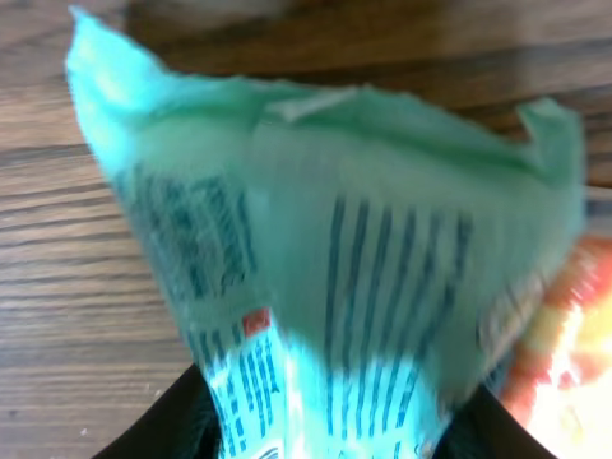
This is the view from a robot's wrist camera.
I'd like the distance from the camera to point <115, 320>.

0.120 m

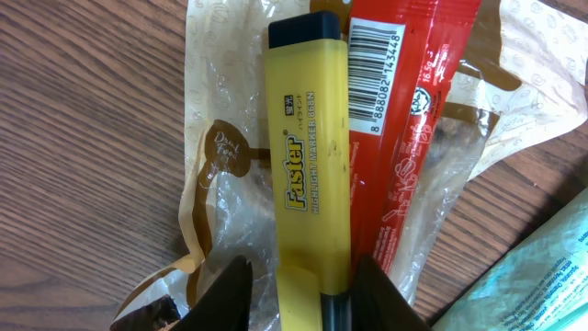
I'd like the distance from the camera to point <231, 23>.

0.099 m

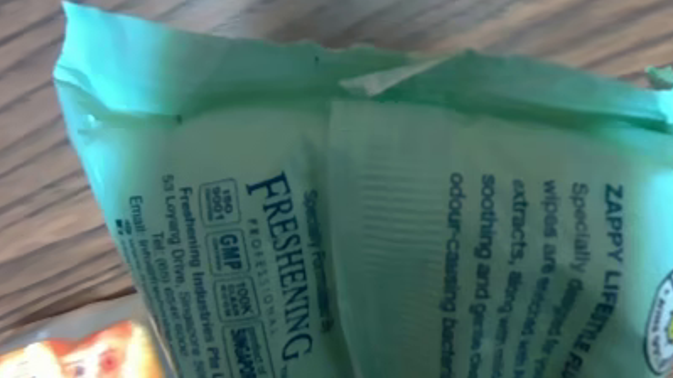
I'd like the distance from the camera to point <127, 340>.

0.157 m

